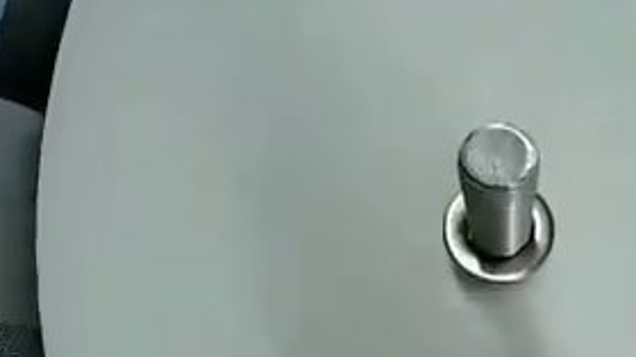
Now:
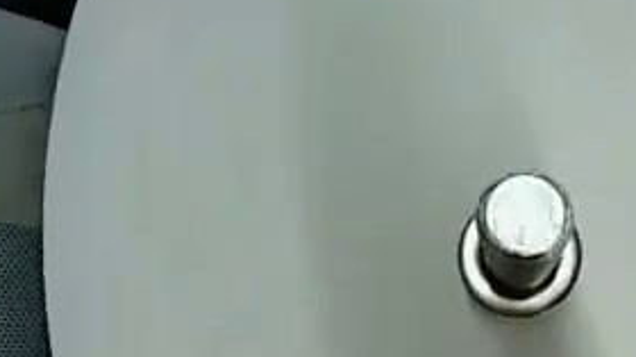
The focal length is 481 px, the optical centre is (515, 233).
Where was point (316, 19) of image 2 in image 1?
[283, 66]
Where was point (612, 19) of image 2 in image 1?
[543, 31]
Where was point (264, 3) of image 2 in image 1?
[233, 59]
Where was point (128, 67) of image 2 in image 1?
[108, 130]
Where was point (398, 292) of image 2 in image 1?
[390, 287]
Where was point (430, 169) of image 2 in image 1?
[403, 176]
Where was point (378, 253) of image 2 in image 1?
[366, 256]
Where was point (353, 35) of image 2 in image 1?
[318, 75]
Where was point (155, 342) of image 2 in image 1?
out of view
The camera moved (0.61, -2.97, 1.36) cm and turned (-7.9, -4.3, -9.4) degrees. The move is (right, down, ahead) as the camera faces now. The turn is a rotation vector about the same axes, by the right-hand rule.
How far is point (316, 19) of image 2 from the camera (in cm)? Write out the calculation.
Match in image 1: (283, 66)
Lens distortion: too large to triangulate
Depth: about 17.6 cm
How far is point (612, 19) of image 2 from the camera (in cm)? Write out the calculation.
Match in image 1: (543, 31)
Lens distortion: too large to triangulate
Depth: about 17.7 cm
